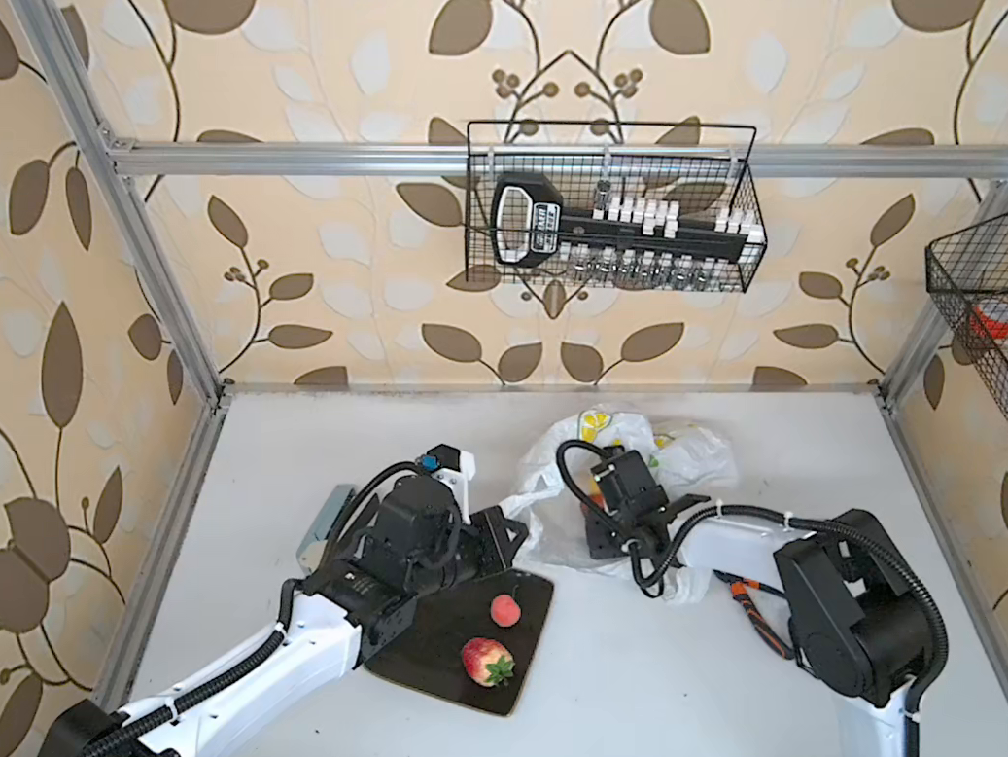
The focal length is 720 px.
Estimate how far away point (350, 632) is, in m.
0.565
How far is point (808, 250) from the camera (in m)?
1.052
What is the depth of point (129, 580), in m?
1.051
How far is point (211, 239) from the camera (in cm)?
104.7
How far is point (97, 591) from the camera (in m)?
0.958
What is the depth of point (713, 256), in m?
0.872
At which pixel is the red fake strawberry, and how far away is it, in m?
(489, 664), 0.862 m
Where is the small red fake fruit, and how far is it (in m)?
(504, 609), 0.928 m
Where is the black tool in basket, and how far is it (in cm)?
(532, 223), 85.8 cm
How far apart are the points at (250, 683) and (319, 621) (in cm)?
7.8
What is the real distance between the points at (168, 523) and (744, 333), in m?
0.974
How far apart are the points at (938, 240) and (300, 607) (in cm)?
83.0
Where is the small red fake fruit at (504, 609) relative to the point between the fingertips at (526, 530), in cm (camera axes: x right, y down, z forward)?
-2.5, 11.3, 10.9
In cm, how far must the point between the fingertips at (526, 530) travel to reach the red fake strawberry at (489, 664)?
17.5
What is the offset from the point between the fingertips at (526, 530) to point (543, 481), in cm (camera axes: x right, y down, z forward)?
2.2, -5.6, 3.4
